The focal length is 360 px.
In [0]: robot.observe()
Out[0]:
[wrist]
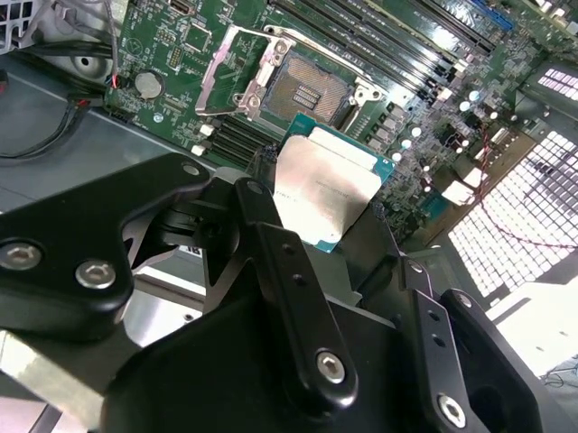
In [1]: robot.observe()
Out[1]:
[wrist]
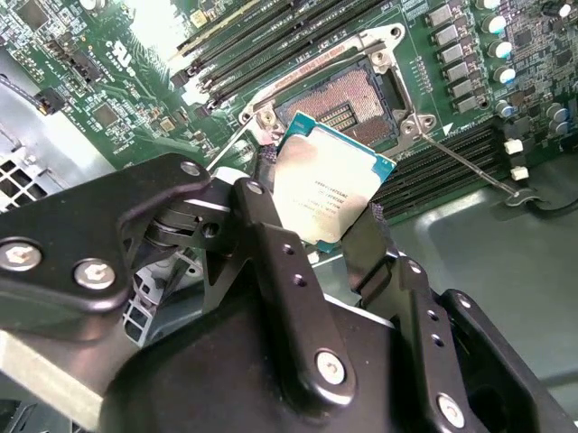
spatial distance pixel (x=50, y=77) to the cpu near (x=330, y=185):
0.176 metres
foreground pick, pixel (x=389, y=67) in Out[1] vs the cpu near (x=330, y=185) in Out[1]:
the cpu near (x=330, y=185) in Out[1]
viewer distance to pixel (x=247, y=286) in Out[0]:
0.090 metres
